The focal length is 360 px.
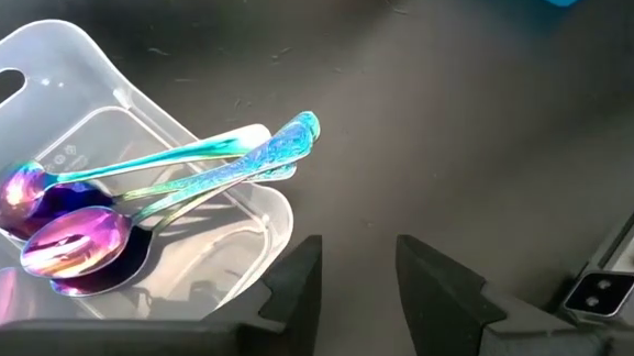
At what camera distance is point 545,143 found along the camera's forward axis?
331 millimetres

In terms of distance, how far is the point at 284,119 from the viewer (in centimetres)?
30.2

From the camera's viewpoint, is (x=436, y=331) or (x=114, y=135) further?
(x=114, y=135)

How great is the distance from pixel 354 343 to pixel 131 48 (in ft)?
0.975

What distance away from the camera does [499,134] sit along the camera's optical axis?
1.071ft

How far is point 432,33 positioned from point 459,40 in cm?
2.9

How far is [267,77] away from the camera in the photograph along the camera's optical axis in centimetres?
31.0

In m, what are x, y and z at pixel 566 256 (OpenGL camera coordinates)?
(0.217, -0.068, -0.301)

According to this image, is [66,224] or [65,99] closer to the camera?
[66,224]

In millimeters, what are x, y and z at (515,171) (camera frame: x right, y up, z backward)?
(180, 5, -317)

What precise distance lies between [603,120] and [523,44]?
0.110 meters

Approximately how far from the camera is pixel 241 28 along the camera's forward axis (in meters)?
0.321

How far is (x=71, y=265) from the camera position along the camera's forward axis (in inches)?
8.90

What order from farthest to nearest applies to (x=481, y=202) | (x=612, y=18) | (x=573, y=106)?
(x=612, y=18) → (x=573, y=106) → (x=481, y=202)

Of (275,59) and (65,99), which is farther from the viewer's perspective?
(275,59)

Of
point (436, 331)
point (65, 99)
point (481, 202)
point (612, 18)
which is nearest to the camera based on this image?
point (436, 331)

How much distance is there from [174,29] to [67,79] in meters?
0.103

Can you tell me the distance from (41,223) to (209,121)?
133 millimetres

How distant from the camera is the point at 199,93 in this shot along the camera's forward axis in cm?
29.8

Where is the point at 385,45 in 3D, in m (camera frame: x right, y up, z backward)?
(0.064, 0.125, -0.337)

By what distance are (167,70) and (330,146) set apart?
0.149m

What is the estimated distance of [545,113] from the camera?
1.118 ft

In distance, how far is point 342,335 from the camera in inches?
10.24
